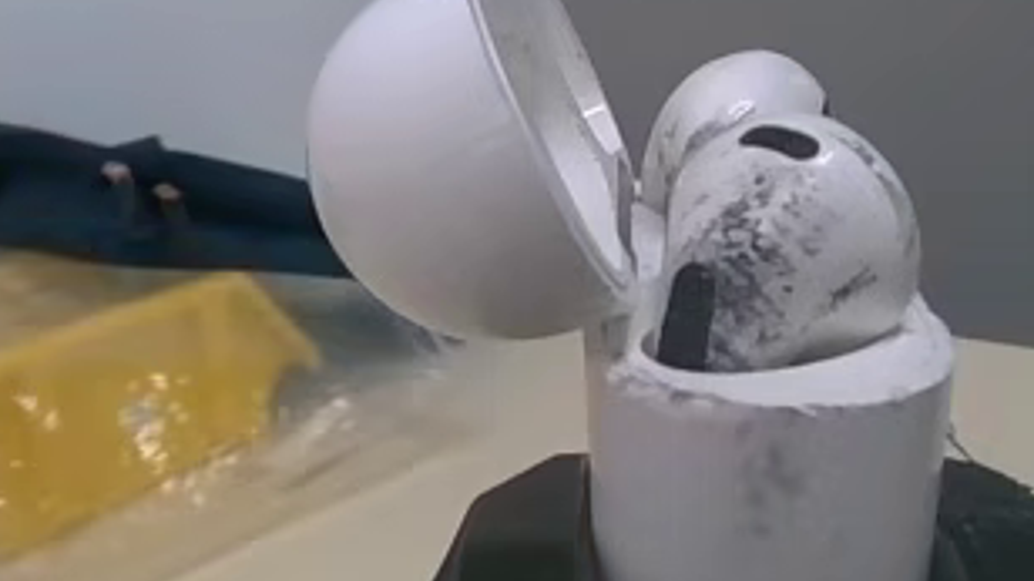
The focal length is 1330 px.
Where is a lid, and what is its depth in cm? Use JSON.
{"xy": [451, 142], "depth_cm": 6.9}
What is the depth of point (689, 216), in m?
0.07
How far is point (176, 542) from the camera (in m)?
0.47
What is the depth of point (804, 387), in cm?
6.7
